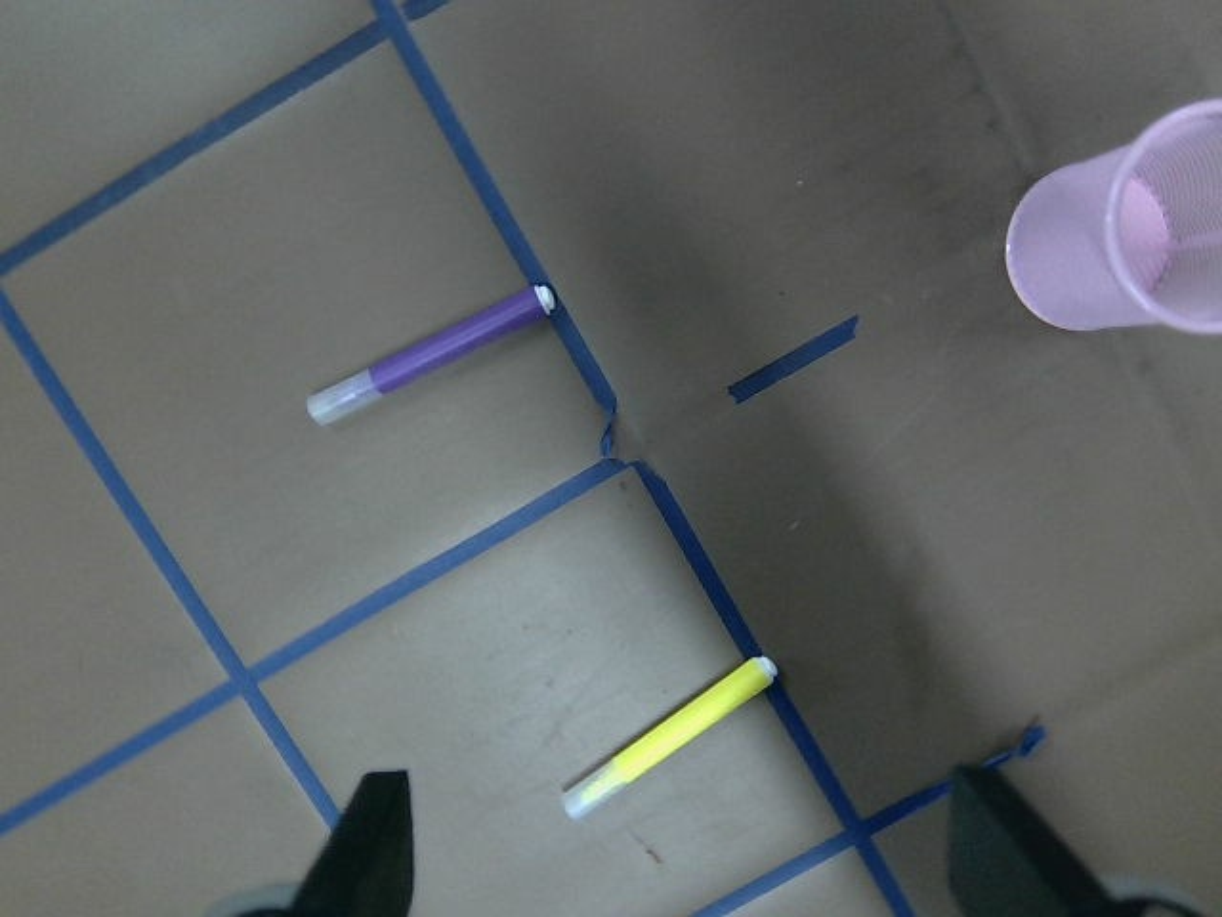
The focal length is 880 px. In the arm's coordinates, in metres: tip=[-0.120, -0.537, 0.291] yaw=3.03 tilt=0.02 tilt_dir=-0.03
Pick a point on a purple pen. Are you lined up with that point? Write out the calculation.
Purple pen: at (531, 304)
Going straight down, the gripper lands at: (654, 513)
Gap right in the picture ≈ -0.060 m
Gap up in the picture ≈ 0.106 m
Picture right, in the arm's axes = (cos(yaw), sin(yaw)) = (cos(3.03), sin(3.03)) = (-0.994, 0.111)
Picture up, in the arm's axes = (-sin(yaw), cos(yaw)) = (-0.111, -0.994)
Move = gap right · picture right + gap up · picture up = -0.060 · (-0.994, 0.111) + 0.106 · (-0.111, -0.994) = (0.048, -0.112) m
Goal = tip + move = (-0.120, -0.537) + (0.048, -0.112) = (-0.072, -0.649) m
Distance to move = √(0.048² + (-0.112)²) = 0.122 m
Lined up (within 0.02 m)? 0.122 ≥ 0.02, so no
